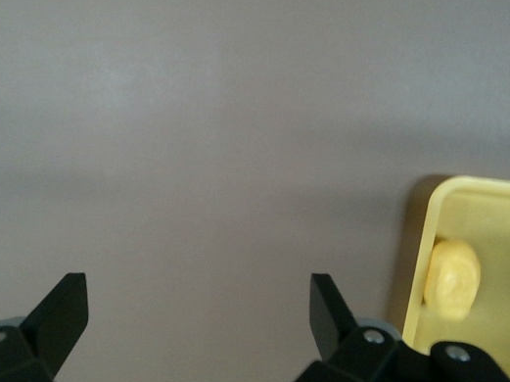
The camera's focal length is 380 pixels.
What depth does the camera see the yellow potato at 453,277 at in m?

0.421

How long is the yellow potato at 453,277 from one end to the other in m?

0.090

